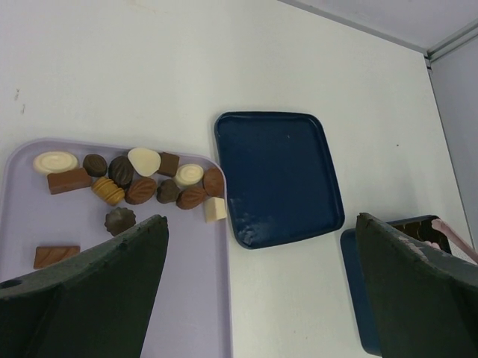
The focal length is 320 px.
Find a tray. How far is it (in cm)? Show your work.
Position in the image: (284, 204)
Edges: (268, 112), (292, 242)
Size in the image = √((292 - 268)² + (242 - 112)²) = 132 px
Real size ≈ 19.0 cm
Distance from the camera = focal length · real size / size in the image = 320 · 19.0 / 132 = 46.1 cm
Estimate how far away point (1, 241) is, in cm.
28.6
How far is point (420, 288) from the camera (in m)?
0.087
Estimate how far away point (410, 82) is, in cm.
70.9
